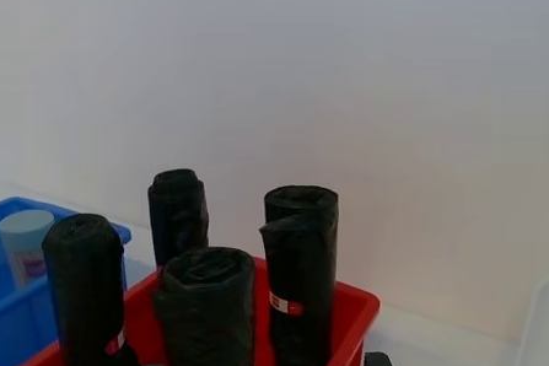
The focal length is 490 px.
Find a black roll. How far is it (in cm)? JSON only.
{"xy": [300, 229], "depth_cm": 29.4}
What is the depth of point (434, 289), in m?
0.451
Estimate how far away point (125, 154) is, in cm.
59.3
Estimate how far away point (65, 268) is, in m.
0.255
